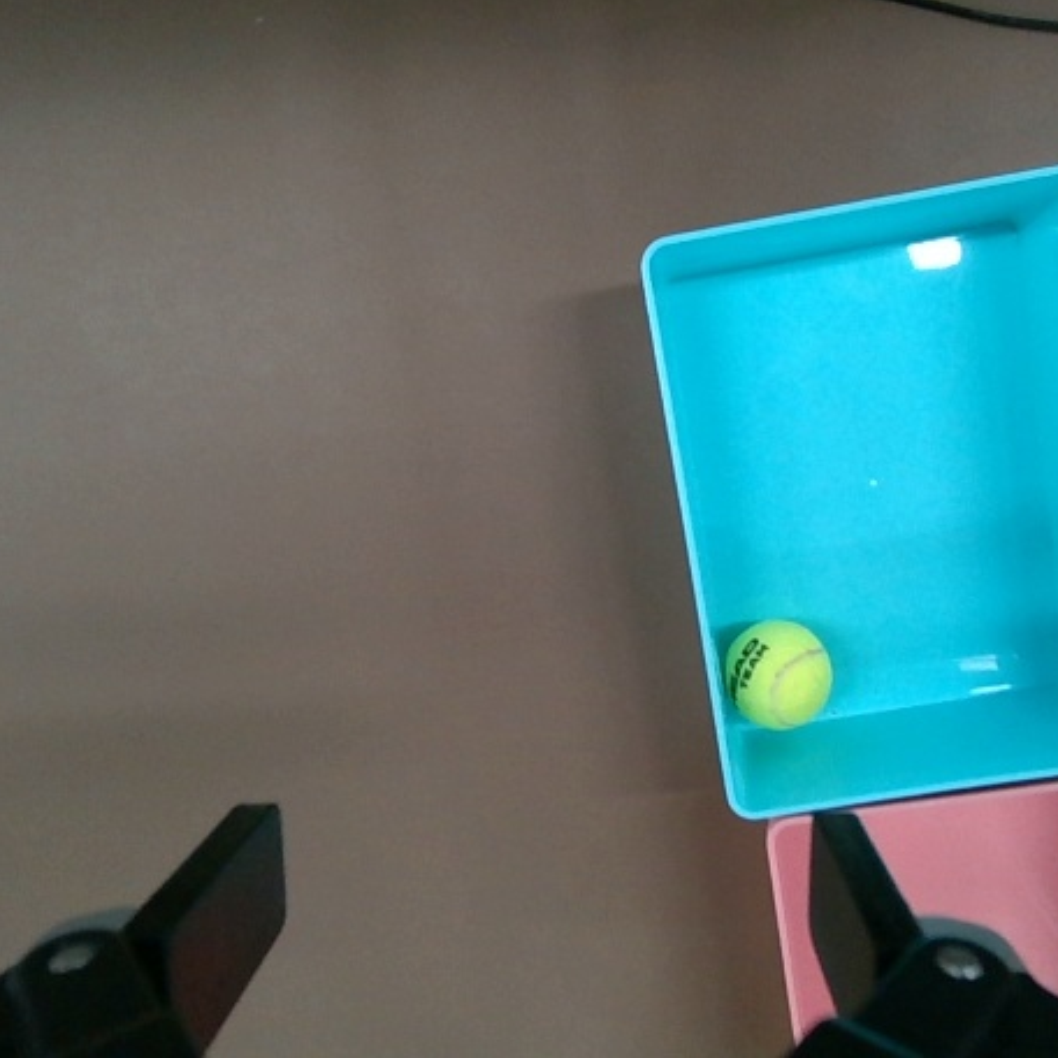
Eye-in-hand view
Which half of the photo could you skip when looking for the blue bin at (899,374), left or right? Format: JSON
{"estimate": "left"}
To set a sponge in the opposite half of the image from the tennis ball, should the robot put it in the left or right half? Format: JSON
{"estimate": "left"}
